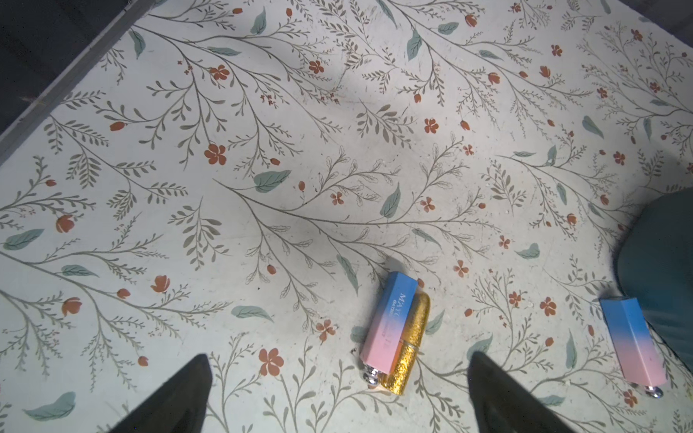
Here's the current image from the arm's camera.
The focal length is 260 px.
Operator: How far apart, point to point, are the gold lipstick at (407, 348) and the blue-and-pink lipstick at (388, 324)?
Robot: 2.3 cm
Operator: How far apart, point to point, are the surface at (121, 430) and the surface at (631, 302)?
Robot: 37.0 cm
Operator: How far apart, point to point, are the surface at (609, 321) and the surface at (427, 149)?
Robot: 23.2 cm
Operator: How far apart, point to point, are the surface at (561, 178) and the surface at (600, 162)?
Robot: 6.2 cm
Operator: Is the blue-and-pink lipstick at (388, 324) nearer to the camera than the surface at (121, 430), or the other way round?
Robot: The surface at (121, 430)
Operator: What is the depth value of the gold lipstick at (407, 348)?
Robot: 20.0 cm
